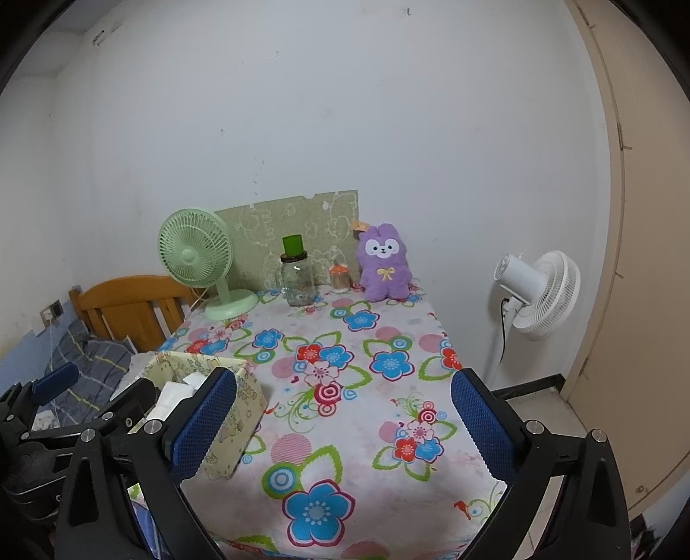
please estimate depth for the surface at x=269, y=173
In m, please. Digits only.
0.701
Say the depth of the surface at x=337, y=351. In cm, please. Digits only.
52.0
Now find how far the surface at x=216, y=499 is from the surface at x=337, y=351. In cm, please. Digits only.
35.6
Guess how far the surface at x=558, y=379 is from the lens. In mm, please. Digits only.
1029
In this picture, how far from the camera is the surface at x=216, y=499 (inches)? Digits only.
9.3
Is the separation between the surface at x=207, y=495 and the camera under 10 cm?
No.
